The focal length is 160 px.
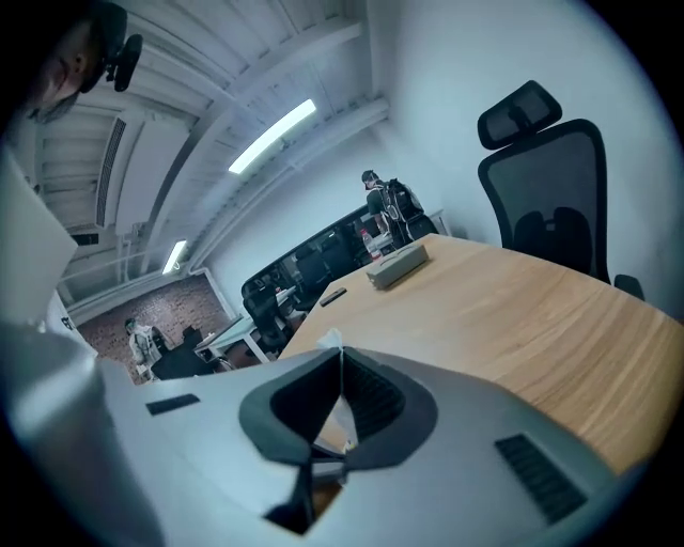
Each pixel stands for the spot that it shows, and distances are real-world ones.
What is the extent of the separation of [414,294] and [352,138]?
3029mm

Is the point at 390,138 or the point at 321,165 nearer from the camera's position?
the point at 390,138

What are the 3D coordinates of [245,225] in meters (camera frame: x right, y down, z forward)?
(-2.128, -0.984, 3.182)

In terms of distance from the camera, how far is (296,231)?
3017 mm

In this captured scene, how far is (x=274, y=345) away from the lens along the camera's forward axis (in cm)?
154.4

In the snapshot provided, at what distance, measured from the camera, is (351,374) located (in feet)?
0.309

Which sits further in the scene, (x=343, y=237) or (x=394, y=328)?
(x=343, y=237)

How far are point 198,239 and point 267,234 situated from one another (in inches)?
74.91

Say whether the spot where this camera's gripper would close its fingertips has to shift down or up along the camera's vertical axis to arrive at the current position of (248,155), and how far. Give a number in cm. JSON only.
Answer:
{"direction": "up", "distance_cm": 135.4}

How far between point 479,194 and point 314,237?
257.1 cm

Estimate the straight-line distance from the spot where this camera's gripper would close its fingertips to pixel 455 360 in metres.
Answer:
0.220

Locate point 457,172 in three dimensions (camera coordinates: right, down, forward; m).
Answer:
(1.148, -0.973, 1.251)

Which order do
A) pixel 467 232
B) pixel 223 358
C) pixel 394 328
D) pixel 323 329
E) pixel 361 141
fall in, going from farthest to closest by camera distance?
pixel 361 141 > pixel 467 232 > pixel 223 358 > pixel 323 329 > pixel 394 328

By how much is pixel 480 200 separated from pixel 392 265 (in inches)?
54.49

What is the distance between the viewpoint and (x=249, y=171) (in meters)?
2.369

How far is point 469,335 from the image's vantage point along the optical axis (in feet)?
0.719

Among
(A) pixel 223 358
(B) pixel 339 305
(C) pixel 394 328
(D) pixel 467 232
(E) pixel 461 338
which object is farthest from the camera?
(D) pixel 467 232

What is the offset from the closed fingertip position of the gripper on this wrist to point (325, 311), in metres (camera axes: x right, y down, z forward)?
(-0.068, 0.132, 0.610)

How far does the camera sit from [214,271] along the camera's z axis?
369.8 cm

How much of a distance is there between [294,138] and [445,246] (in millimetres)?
2959

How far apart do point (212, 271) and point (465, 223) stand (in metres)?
5.434

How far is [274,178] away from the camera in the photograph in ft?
7.557

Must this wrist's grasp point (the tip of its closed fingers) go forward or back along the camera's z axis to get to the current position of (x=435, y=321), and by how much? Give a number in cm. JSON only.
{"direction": "forward", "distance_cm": 19.6}

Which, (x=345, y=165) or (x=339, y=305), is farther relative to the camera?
(x=345, y=165)

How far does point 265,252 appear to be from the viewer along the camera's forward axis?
3273 mm

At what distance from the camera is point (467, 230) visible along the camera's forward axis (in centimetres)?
156.9

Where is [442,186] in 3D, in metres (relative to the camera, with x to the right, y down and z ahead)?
(1.207, -1.008, 1.620)
